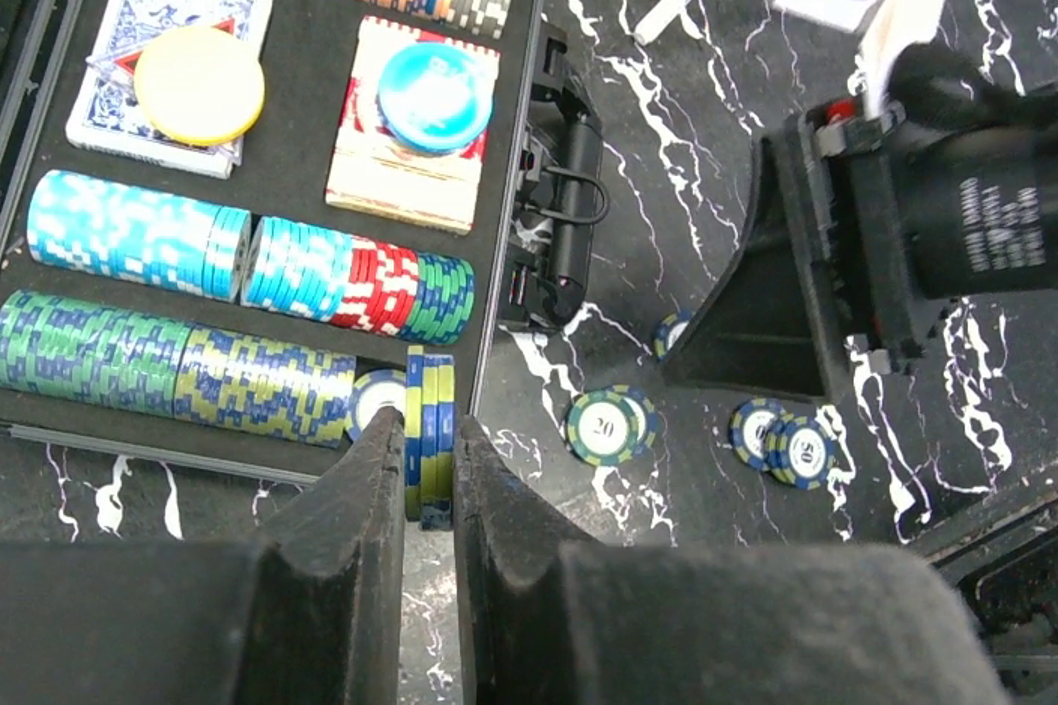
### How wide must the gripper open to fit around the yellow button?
About 0.050 m.

